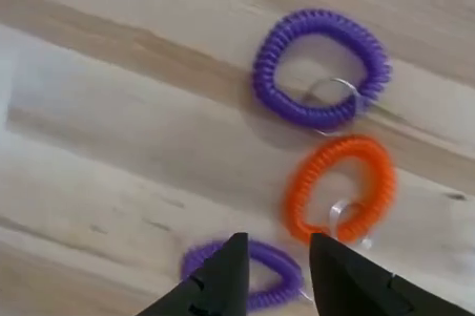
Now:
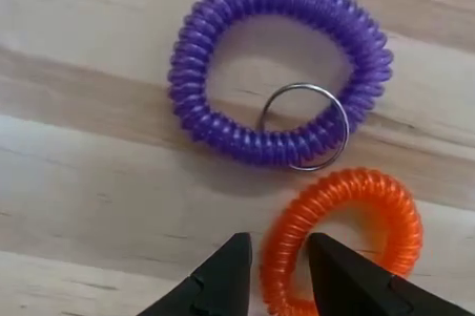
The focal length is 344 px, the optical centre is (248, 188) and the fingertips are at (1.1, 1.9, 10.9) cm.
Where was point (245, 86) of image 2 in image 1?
[298, 76]
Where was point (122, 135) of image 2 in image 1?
[213, 98]
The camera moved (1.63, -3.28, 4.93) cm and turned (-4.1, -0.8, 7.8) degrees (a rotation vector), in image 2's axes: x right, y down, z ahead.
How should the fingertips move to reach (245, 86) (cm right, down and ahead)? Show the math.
Same point in image 1: (298, 76)
Lens distortion: small
Corrected for the turn = (298, 76) rotated by (4.1, 0.8, -7.8) degrees = (286, 42)
Disparity in y = 42 - 86 = -44 px
Pixels from centre = 42 - 188 = -146 px
Depth = (focal length * move down - pixels from centre * move ahead) / disparity = (344 * (-3.28) - (-146) * 4.93) / (-44) = (-1128.32 - (-719.78)) / (-44) = -408.54 / (-44) = 9.3 cm
Right of the camera = (x - centre x) * depth / focal length = (245 - 248) * 9.3 / 344 = -0.1 cm
Down from the camera = (y - centre y) * depth / focal length = (86 - 188) * 9.3 / 344 = -2.8 cm
Offset = (right, down, depth) - fingertips = (-0.1, -2.8, 9.3) - (1.1, 1.9, 10.9) = (-1.2, -4.7, -1.6) cm
Would the fingertips close on that exact spot? no
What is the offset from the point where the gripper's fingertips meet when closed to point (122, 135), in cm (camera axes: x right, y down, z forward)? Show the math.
Same point in image 1: (213, 98)
Lens distortion: small
Corrected for the turn = (213, 98) rotated by (4.1, 0.8, -7.8) degrees = (203, 77)
Disparity in x = 203 - 122 = 81 px
Pixels from centre = 203 - 248 = -45 px
Depth = (focal length * move right - pixels from centre * move ahead) / disparity = (344 * 1.63 - (-45) * 4.93) / 81 = (560.72 - (-221.85)) / 81 = 782.57 / 81 = 9.7 cm
Right of the camera = (x - centre x) * depth / focal length = (122 - 248) * 9.7 / 344 = -3.6 cm
Down from the camera = (y - centre y) * depth / focal length = (135 - 188) * 9.7 / 344 = -1.5 cm
Offset = (right, down, depth) - fingertips = (-3.6, -1.5, 9.7) - (1.1, 1.9, 10.9) = (-4.7, -3.4, -1.2) cm
Would the fingertips close on that exact spot? no
